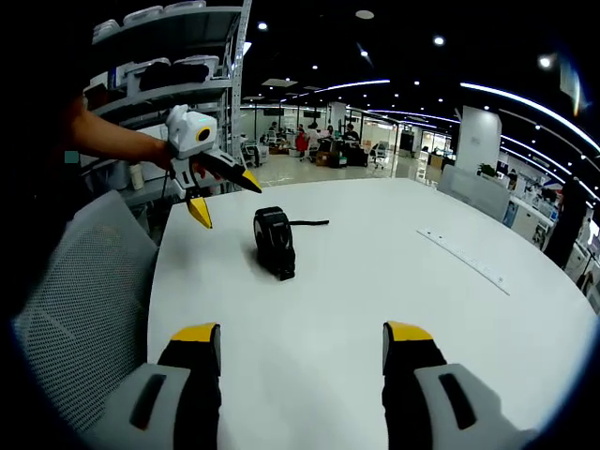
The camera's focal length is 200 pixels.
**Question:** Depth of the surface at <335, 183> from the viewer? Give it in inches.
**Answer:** about 30.0 in

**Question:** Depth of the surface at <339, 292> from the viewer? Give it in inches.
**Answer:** about 10.8 in

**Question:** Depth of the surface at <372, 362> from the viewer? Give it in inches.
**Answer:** about 7.0 in

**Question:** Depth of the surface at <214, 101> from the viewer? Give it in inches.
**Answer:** about 48.4 in

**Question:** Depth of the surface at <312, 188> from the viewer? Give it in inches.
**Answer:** about 26.9 in

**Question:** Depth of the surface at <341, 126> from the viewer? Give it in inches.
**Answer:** about 205.4 in

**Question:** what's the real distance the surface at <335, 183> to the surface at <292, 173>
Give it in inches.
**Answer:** about 128.7 in

